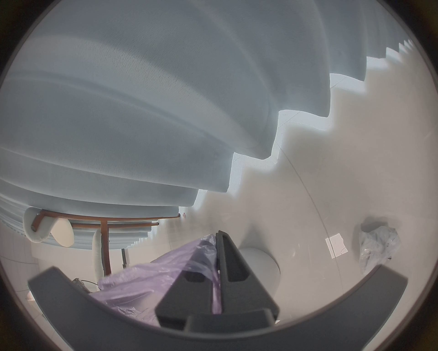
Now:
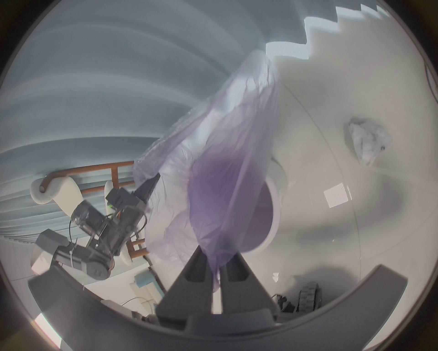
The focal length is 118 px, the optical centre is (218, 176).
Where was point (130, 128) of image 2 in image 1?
[118, 200]
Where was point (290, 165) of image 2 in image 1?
[287, 264]
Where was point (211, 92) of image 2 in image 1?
[207, 175]
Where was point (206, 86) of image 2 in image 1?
[202, 169]
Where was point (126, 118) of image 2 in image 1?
[113, 190]
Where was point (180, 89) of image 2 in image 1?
[167, 182]
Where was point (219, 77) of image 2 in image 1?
[219, 153]
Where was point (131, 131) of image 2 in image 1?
[118, 203]
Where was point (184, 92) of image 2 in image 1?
[173, 183]
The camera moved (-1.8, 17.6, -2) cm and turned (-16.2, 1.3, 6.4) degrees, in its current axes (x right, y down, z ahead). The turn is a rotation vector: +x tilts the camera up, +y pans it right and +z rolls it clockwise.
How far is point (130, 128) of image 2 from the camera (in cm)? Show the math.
In image 1: (118, 200)
Lens distortion: too large to triangulate
Estimated depth ≈ 31.0 cm
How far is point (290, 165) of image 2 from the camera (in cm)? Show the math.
In image 1: (287, 264)
Lens distortion: too large to triangulate
Estimated depth ≈ 33.5 cm
